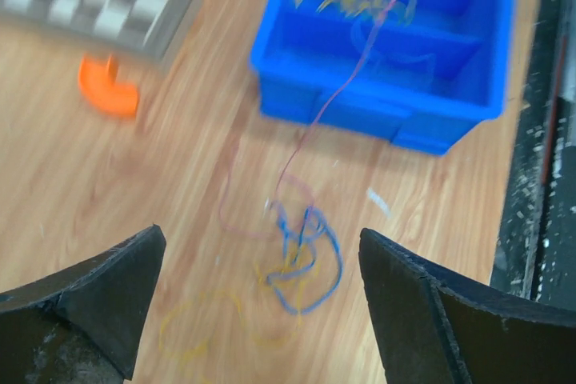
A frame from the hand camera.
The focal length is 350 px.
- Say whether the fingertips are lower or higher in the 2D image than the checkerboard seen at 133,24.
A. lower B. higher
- A. lower
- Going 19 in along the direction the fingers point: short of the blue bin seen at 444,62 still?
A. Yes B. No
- B. No
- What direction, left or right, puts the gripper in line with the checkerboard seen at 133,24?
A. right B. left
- B. left
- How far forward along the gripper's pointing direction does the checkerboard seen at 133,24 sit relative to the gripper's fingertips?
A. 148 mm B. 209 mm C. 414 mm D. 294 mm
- D. 294 mm
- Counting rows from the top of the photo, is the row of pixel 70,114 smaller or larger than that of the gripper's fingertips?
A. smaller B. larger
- A. smaller
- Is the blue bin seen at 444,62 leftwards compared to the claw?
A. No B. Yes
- A. No
